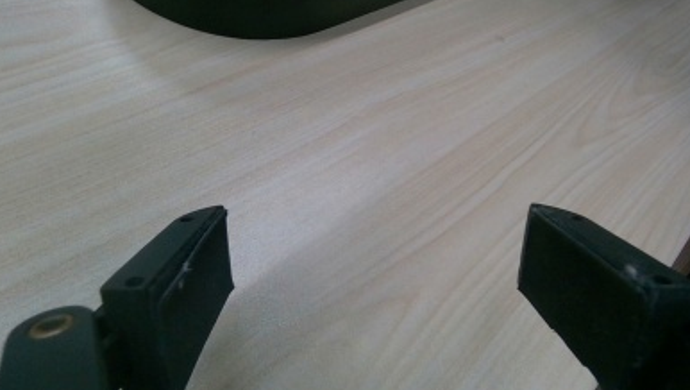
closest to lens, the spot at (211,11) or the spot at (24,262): The spot at (24,262)
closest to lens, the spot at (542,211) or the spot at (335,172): The spot at (542,211)
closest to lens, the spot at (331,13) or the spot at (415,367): The spot at (415,367)
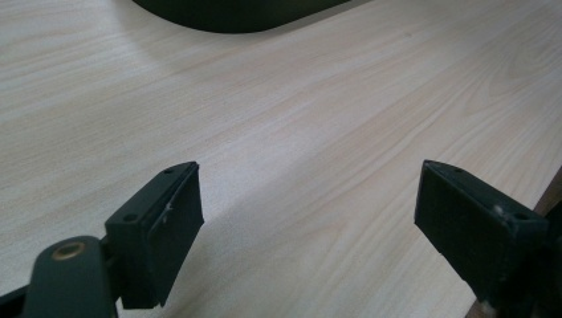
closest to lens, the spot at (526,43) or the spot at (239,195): The spot at (239,195)
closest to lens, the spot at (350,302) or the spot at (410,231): The spot at (350,302)
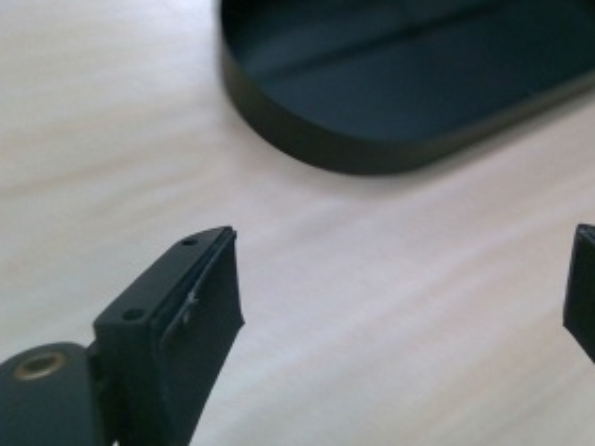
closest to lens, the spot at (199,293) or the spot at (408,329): The spot at (199,293)
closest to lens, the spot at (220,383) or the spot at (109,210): The spot at (220,383)
